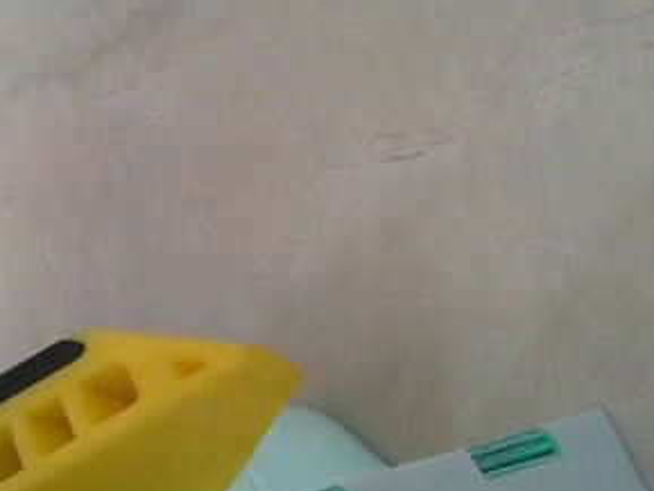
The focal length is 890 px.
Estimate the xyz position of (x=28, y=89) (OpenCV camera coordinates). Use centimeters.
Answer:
(-10.1, -5.3, 30.0)

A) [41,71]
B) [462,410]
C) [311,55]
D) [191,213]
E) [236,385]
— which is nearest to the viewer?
[236,385]

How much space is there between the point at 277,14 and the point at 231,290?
0.217ft

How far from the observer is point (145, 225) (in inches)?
9.89

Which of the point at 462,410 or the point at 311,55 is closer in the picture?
the point at 462,410

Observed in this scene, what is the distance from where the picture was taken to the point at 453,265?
0.176 m

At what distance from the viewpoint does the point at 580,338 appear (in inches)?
6.21

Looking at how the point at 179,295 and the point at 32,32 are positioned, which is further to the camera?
the point at 32,32

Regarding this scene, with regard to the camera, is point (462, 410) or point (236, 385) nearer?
point (236, 385)

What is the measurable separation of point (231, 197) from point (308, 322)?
0.131 ft

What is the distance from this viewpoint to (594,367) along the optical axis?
15.6 centimetres

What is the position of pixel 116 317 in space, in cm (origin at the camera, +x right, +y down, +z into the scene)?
(-6.4, 2.2, 26.5)

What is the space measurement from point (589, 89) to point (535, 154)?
0.54 inches

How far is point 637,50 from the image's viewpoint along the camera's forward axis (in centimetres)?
15.1

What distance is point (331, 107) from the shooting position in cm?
19.8

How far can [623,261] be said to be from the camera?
15.2 centimetres

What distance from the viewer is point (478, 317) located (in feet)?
0.566

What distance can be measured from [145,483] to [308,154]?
0.086m

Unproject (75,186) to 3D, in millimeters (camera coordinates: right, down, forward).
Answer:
(-80, -19, 280)

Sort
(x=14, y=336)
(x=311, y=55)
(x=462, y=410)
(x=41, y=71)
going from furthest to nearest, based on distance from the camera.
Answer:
(x=14, y=336) → (x=41, y=71) → (x=311, y=55) → (x=462, y=410)

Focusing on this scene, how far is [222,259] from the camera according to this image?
0.227 metres

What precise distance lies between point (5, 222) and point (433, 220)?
0.639 ft

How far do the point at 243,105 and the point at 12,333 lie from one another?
0.153 meters
